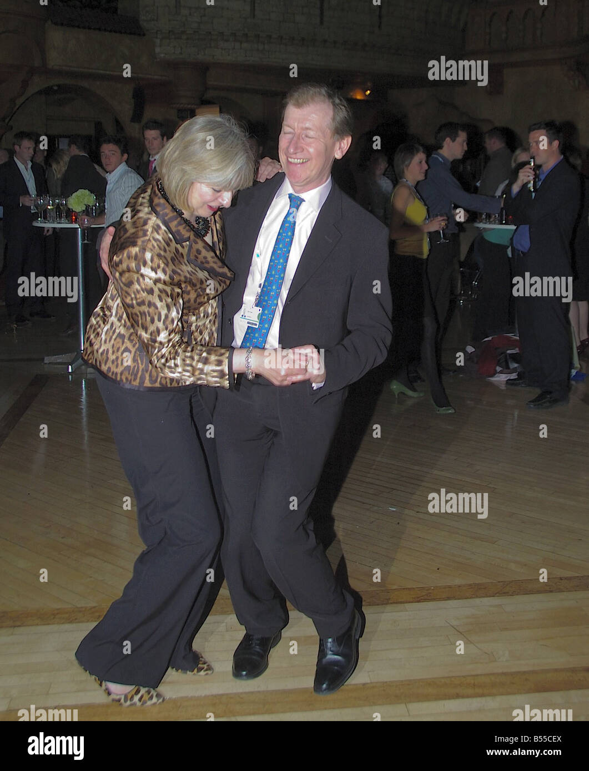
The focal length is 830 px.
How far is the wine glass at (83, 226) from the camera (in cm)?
645.3
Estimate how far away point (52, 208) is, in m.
6.824
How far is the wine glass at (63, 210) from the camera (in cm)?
687.5
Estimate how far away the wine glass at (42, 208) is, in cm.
681.6
